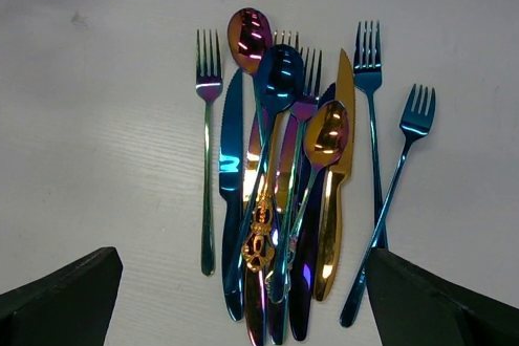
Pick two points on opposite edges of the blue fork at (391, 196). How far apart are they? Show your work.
True size ≈ 20.5 cm
Edges: (348, 327), (427, 88)
Size in the image = √((427 − 348)² + (327 − 88)²) = 252 px
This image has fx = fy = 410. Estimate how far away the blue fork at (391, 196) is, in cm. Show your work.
Depth = focal length × true size / size in the image = 410 × 20.5 / 252 = 33.4 cm
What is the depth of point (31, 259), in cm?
34.7
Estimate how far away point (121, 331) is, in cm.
32.8
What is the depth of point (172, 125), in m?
0.36
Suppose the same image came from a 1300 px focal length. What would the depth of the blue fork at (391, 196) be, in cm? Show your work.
Depth = focal length × true size / size in the image = 1300 × 20.5 / 252 = 105.8 cm
